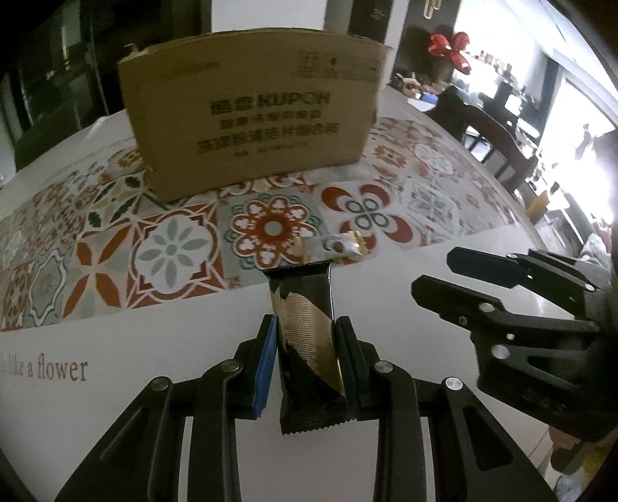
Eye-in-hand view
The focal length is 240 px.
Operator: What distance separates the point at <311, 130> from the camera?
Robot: ~20.2 cm
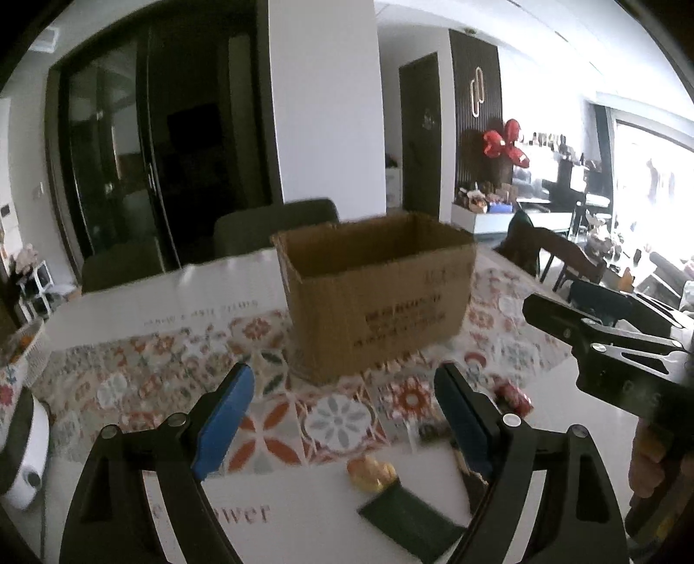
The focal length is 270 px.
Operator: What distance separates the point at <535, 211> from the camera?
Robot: ~237.0 cm
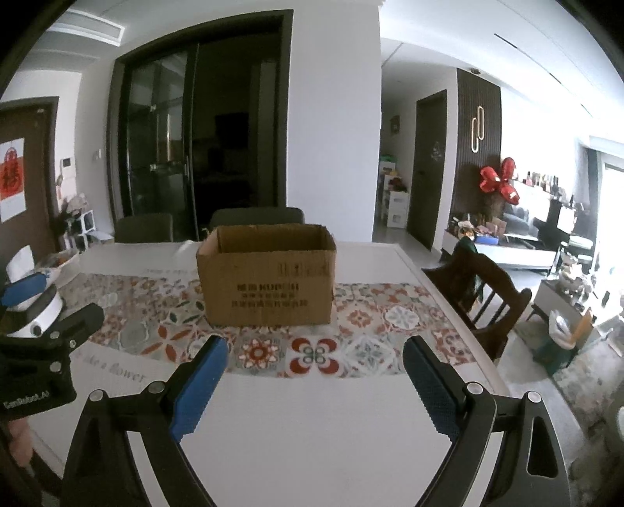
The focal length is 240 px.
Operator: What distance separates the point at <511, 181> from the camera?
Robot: ~202.0 cm
